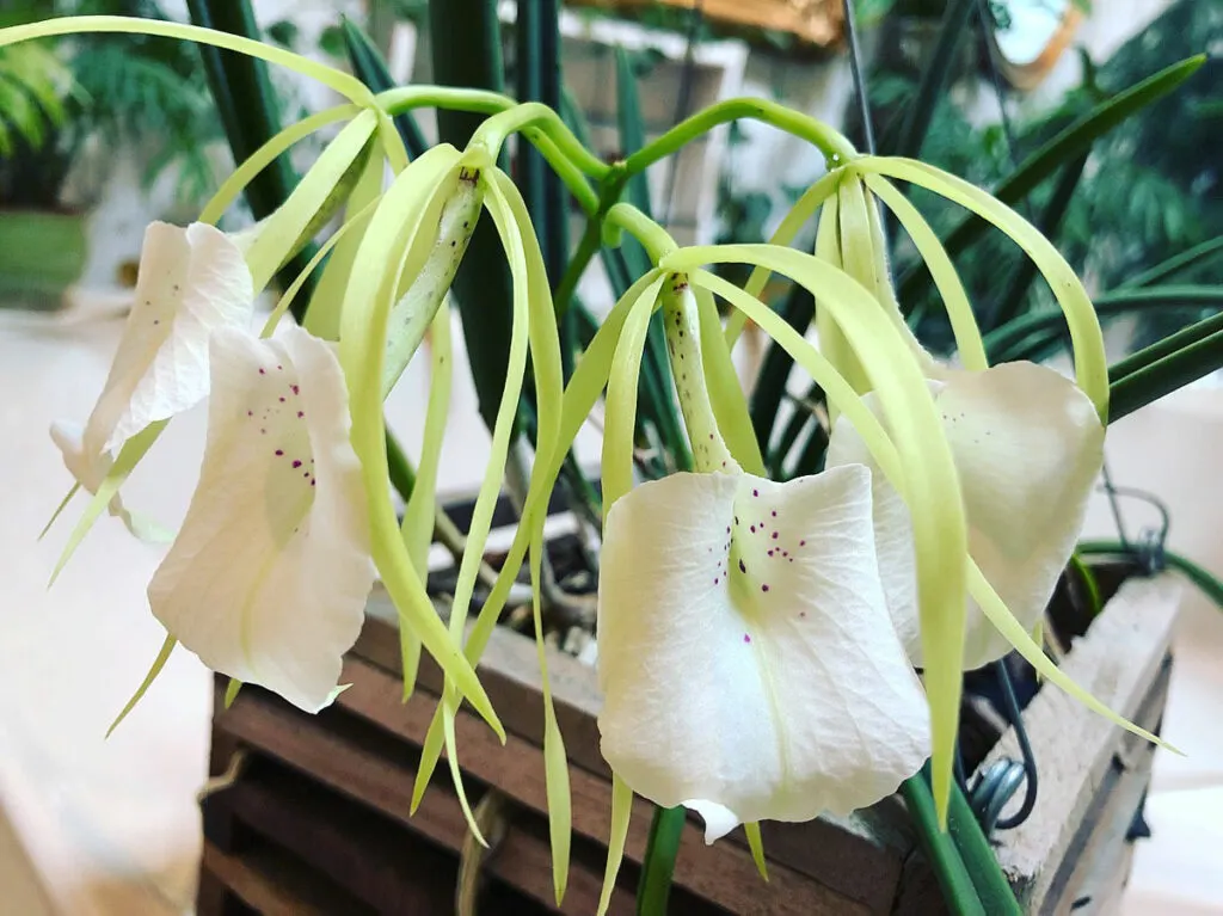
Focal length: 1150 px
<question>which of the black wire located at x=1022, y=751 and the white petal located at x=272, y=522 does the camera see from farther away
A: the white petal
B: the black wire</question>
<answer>B</answer>
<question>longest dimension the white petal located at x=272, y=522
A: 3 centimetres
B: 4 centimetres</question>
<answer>B</answer>
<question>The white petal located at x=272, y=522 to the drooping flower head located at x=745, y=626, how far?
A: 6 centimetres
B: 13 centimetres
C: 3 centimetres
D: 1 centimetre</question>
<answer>A</answer>
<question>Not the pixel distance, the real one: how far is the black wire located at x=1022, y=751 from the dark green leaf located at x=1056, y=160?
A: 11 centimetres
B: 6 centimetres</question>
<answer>A</answer>
